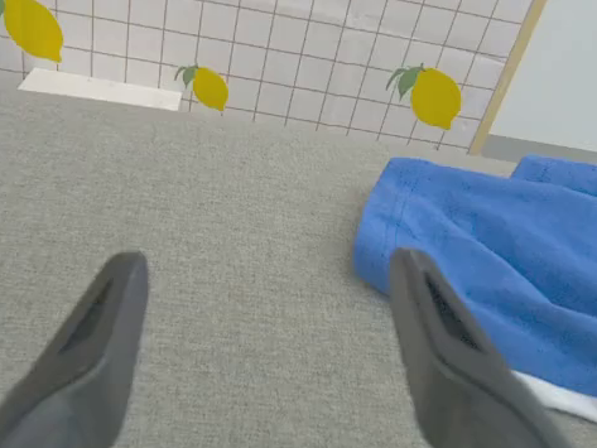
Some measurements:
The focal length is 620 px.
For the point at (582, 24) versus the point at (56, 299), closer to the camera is the point at (56, 299).
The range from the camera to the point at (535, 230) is 30.8cm.
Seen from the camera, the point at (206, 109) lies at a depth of 91.7cm.
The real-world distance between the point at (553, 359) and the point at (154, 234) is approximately 17.8cm.
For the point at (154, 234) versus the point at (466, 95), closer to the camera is the point at (154, 234).
